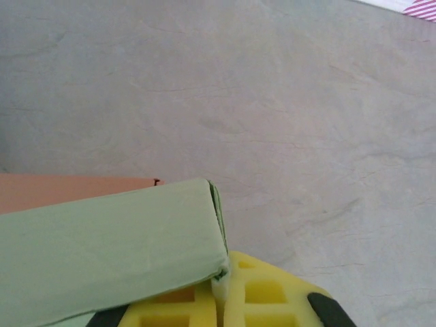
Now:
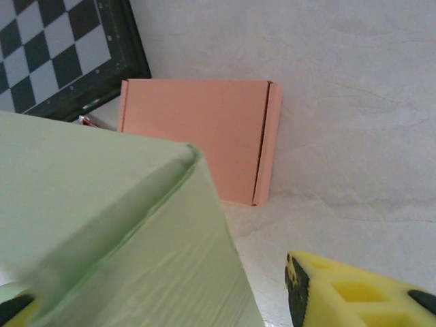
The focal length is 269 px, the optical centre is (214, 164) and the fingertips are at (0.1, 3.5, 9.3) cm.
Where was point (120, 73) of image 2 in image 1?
out of view
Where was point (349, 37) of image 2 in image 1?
[213, 133]
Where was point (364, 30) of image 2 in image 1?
[223, 129]
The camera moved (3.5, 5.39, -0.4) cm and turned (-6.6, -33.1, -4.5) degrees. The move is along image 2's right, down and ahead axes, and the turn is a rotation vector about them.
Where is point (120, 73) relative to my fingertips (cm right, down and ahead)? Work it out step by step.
In image 1: out of view, so can't triangulate
Depth by eye: about 27.4 cm
Right of the camera: about -9.7 cm
Down from the camera: about -9.4 cm
Offset = (right, down, depth) - fingertips = (-9.7, -9.4, 27.4) - (0.1, 3.5, 9.3) = (-9.8, -12.9, 18.1) cm
Would the fingertips close on that exact spot? no
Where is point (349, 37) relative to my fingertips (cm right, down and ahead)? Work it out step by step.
In image 1: (213, 133)
Lens distortion: small
Corrected for the turn = (213, 133) rotated by (6.6, 33.1, 4.5) degrees = (395, 98)
Disparity in y = 98 - 37 = 61 px
Pixels from centre = 98 - 164 = -66 px
Depth = (focal length * move down - pixels from centre * move ahead) / disparity = (269 * 5.39 - (-66) * (-0.4)) / 61 = (1449.91 - 26.4) / 61 = 1423.51 / 61 = 23.3 cm
Right of the camera = (x - centre x) * depth / focal length = (349 - 214) * 23.3 / 269 = 11.7 cm
Down from the camera = (y - centre y) * depth / focal length = (37 - 164) * 23.3 / 269 = -11.0 cm
Offset = (right, down, depth) - fingertips = (11.7, -11.0, 23.3) - (0.1, 3.5, 9.3) = (11.6, -14.5, 14.0) cm
Would the fingertips close on that exact spot? no
